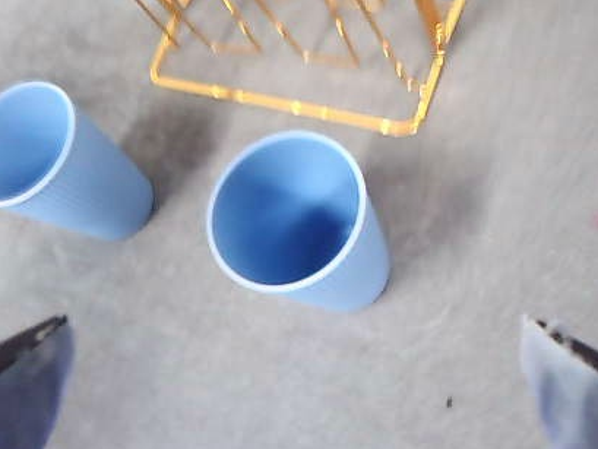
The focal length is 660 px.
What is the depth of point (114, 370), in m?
0.437
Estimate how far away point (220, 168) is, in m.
0.470
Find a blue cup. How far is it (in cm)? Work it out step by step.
Location: (35, 158)
Endpoints: (44, 221), (75, 107)
Size in pixels = sqrt((75 - 44)**2 + (221 - 107)**2) = 118 px
Real size ~ 7.3 cm
Depth = focal length * real size / size in pixels = 660 * 7.3 / 118 = 40.8 cm
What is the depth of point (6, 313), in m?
0.482
